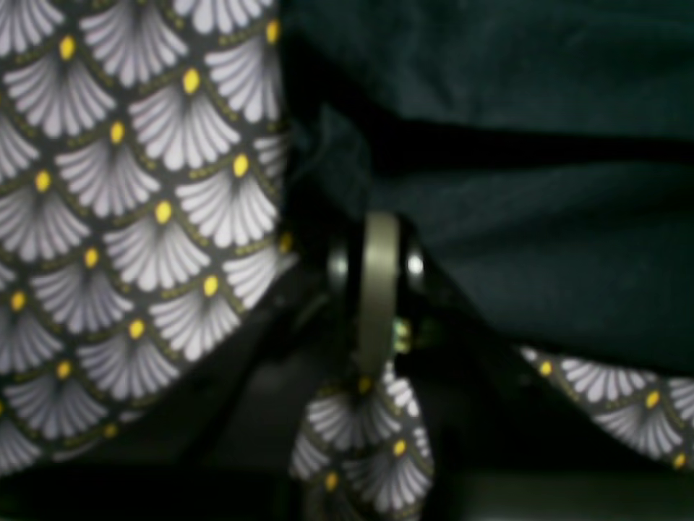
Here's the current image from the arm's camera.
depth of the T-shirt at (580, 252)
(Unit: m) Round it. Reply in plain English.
Along the camera's viewing axis, the T-shirt at (580, 252) is 0.12 m out.
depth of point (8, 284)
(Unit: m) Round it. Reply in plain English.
Along the camera's viewing axis, point (8, 284) is 0.13 m out.
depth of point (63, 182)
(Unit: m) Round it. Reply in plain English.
Along the camera's viewing axis, point (63, 182) is 0.12 m out.
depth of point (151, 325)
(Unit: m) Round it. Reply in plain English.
Along the camera's viewing axis, point (151, 325) is 0.13 m out.
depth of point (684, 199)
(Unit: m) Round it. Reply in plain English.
Along the camera's viewing axis, point (684, 199) is 0.12 m out.
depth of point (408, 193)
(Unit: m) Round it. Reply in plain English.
Along the camera's viewing axis, point (408, 193) is 0.12 m out.
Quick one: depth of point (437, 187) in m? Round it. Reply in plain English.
In this image, the depth of point (437, 187) is roughly 0.12 m.
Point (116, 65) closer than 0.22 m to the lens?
Yes
